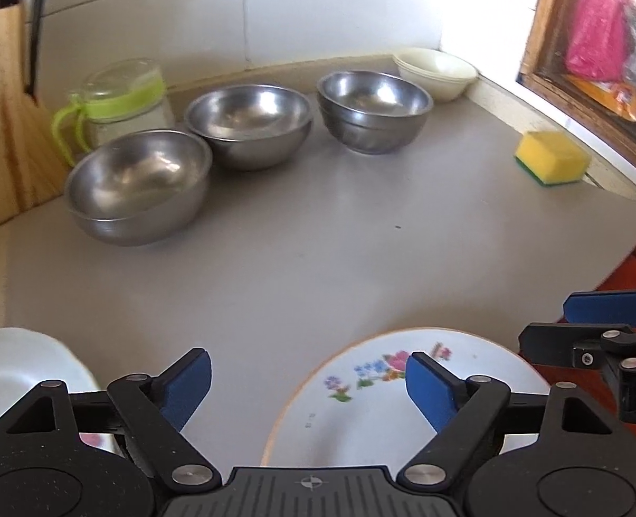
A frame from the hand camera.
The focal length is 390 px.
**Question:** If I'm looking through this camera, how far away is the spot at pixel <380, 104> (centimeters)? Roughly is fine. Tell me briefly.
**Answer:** The spot at pixel <380, 104> lies at roughly 39 centimeters from the camera.

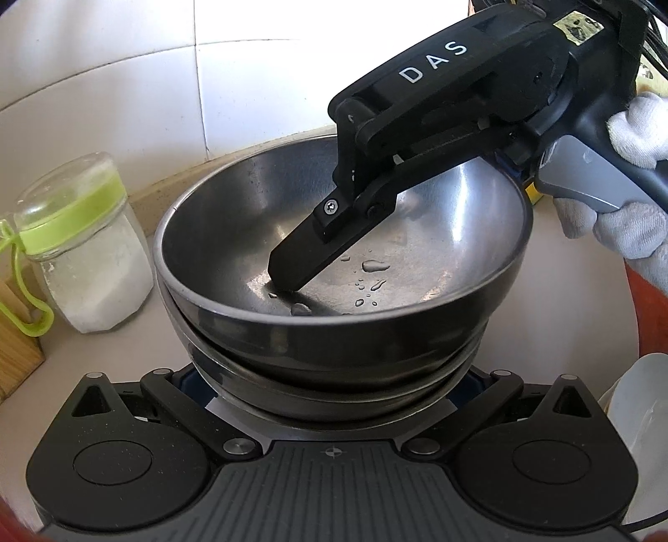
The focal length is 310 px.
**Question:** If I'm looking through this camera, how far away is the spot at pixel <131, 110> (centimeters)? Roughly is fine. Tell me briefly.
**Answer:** The spot at pixel <131, 110> lies at roughly 20 centimeters from the camera.

